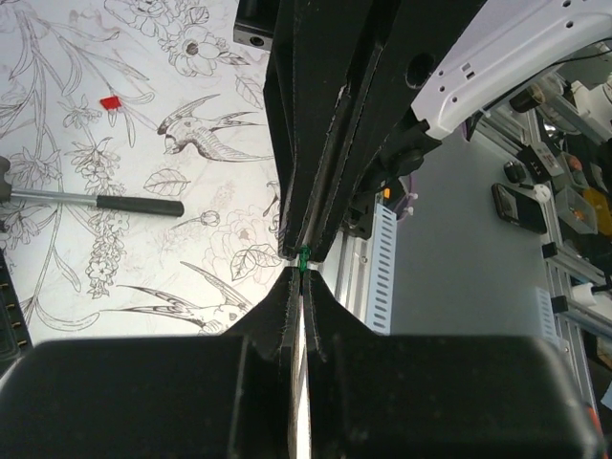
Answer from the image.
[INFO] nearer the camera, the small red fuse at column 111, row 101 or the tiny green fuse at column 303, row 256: The tiny green fuse.
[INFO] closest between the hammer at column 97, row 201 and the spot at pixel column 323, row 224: The spot at pixel column 323, row 224.
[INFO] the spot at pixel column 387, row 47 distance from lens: 10.3 centimetres.
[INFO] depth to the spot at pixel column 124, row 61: 43.5 centimetres.
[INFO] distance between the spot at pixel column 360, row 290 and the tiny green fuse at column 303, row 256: 34.5 centimetres.
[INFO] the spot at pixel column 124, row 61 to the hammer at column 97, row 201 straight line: 19.1 centimetres.
